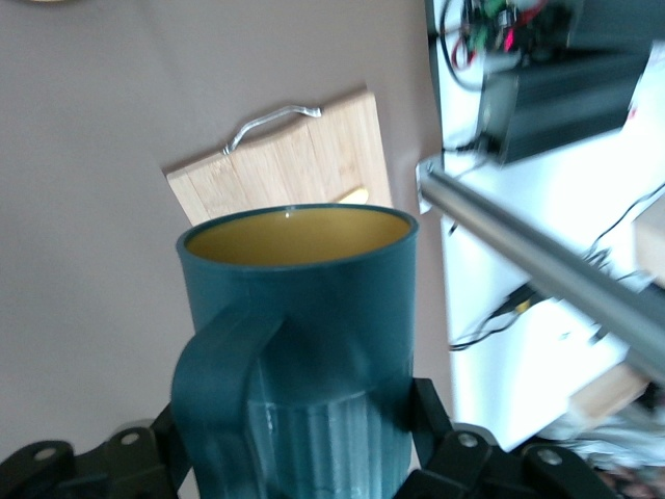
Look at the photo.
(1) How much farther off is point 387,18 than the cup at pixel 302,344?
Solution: 12.5 in.
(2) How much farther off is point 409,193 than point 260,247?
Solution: 15.7 in.
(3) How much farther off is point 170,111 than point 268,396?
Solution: 10.7 in.
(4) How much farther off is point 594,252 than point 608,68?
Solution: 14.9 in.
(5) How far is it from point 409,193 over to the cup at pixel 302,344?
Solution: 19.0 in.
